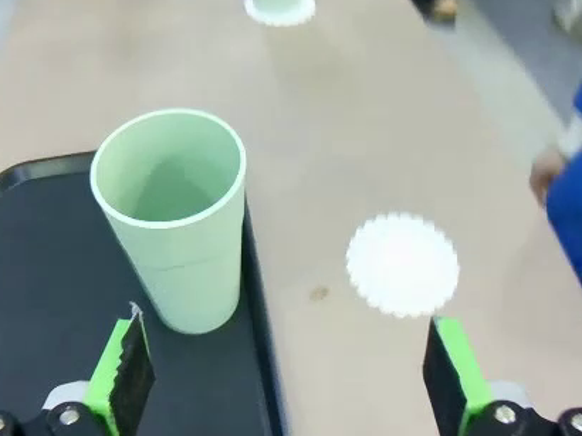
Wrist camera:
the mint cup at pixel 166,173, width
About 75 millimetres
